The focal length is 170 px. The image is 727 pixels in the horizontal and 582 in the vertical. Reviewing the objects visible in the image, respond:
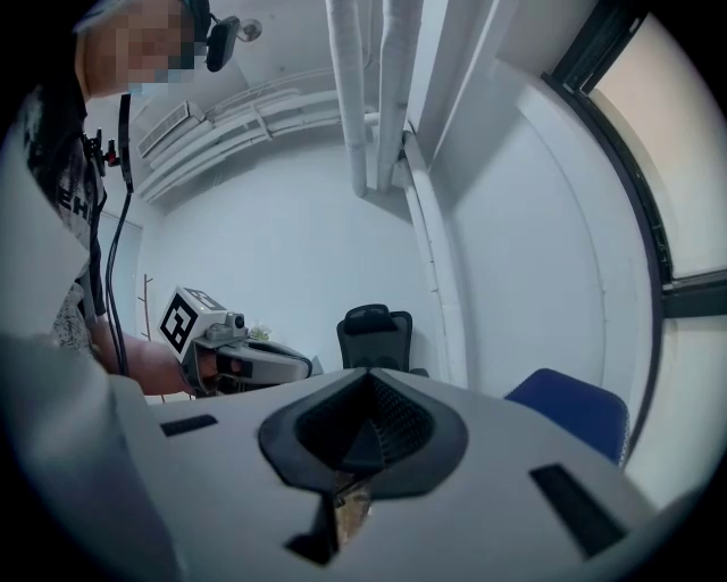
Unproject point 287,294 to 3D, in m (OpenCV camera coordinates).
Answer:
(-0.621, 0.051, 1.276)

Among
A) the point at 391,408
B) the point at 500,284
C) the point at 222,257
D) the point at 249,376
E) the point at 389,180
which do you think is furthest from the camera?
the point at 222,257

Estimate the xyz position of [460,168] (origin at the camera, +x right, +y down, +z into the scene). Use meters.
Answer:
(0.472, -0.603, 0.696)

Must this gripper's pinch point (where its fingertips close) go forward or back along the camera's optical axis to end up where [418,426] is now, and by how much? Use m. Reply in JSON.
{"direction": "back", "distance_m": 0.051}

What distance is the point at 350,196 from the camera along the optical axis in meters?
1.335

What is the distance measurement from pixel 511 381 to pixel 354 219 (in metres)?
1.418

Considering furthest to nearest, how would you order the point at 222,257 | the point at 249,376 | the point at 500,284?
1. the point at 222,257
2. the point at 500,284
3. the point at 249,376

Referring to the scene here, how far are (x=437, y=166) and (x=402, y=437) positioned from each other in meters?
1.272

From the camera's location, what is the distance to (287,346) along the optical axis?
123.9 centimetres

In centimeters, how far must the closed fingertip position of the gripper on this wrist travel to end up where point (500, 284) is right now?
77.5

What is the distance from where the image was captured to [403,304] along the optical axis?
1251 millimetres

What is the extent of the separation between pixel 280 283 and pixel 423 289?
44.19 inches

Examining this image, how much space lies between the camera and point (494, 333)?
0.691 m

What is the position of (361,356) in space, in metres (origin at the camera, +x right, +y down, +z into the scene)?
(-0.033, 0.438, 1.059)

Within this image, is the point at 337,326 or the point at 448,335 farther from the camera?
the point at 337,326

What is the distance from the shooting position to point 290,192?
4.461 ft

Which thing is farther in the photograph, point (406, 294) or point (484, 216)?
point (406, 294)

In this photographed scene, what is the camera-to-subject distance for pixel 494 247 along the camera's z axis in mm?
618

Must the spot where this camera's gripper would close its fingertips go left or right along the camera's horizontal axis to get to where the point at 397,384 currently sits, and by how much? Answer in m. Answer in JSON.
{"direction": "right", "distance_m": 0.023}

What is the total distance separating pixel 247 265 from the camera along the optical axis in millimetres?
1310

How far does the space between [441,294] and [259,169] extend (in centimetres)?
204.5

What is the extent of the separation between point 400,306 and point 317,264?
0.709 metres

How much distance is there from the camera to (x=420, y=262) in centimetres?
127.3

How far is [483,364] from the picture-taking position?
793 millimetres

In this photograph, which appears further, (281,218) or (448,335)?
(281,218)

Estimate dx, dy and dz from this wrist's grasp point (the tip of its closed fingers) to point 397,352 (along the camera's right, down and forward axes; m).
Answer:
(0.190, 0.340, 0.890)

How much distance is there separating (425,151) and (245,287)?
1707mm
